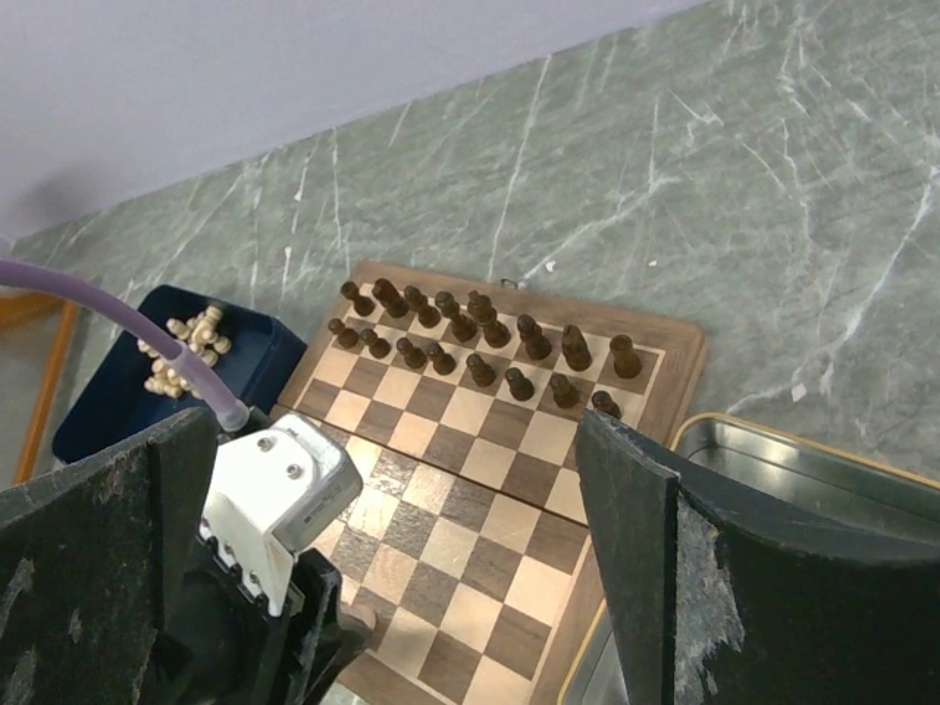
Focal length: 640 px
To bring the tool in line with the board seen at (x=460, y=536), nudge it right.
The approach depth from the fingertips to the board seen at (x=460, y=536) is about 3.4 in.
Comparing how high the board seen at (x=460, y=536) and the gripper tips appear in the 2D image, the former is lower.
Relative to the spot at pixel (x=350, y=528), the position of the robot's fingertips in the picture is higher.
